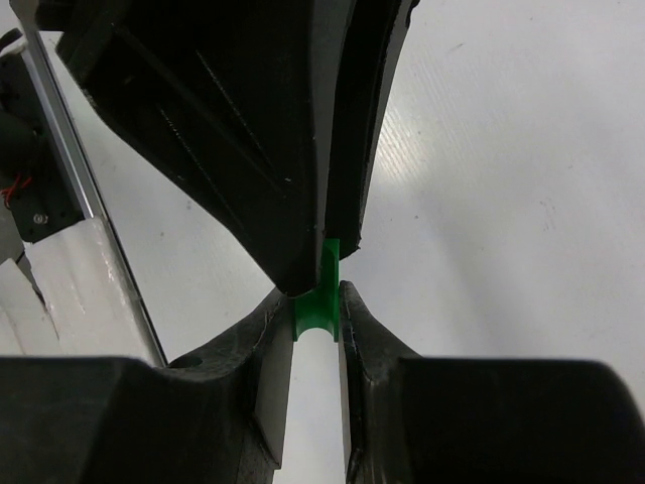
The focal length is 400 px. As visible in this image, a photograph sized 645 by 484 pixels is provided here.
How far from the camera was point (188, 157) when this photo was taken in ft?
0.34

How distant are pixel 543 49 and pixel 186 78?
0.37 metres

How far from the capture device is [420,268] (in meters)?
0.36

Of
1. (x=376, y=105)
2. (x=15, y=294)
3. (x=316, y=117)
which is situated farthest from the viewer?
(x=15, y=294)

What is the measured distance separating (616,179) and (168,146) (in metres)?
0.37

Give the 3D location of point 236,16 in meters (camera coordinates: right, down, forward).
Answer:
(-0.020, -0.047, 0.083)

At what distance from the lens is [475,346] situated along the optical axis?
0.35 m

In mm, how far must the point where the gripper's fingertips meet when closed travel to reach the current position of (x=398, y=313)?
227

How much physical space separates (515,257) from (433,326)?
0.308 ft

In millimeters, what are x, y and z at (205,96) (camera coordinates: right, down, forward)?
(-30, -34, 93)

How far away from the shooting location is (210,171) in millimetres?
106

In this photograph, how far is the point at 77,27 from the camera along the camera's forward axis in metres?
0.09

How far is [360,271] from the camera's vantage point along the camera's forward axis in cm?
36.7

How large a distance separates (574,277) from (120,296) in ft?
1.41

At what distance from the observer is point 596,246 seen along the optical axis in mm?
338

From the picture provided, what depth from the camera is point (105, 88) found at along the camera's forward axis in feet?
0.31

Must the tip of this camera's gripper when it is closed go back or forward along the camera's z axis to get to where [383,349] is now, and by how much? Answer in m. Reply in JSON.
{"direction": "back", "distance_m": 0.065}

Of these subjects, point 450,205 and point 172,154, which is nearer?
point 172,154

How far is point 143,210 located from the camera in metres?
0.40

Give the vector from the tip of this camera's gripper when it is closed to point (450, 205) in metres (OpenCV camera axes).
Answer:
(0.114, -0.050, 0.208)

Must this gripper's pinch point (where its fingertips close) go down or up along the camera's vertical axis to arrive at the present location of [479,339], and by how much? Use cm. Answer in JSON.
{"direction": "down", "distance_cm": 7.0}

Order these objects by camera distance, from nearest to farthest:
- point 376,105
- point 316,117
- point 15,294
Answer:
point 316,117 < point 376,105 < point 15,294

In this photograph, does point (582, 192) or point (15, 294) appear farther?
point (15, 294)

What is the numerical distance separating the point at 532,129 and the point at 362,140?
29.5cm

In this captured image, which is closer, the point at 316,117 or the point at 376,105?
the point at 316,117

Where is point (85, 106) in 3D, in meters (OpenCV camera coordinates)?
(-0.261, -0.142, 0.417)

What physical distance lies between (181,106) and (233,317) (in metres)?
0.31
